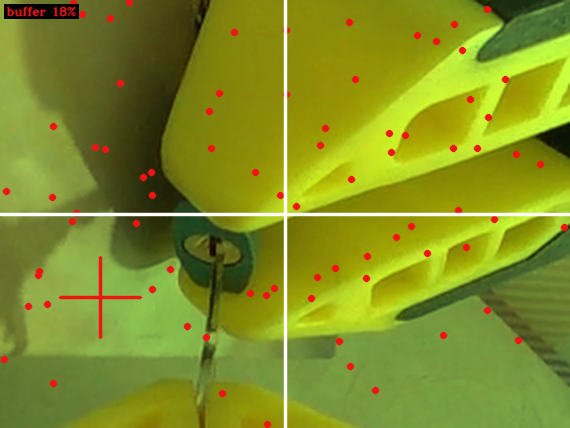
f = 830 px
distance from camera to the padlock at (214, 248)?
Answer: ~11.1cm
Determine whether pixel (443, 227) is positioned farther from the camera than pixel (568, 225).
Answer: no
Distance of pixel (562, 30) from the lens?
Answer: ~9.2cm
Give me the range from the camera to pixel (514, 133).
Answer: ~10.3cm
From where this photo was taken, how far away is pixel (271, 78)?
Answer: ~9.6cm
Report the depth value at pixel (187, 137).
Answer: ~10.3cm
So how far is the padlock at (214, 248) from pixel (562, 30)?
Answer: ~5.1cm
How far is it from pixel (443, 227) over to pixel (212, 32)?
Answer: ~4.2cm
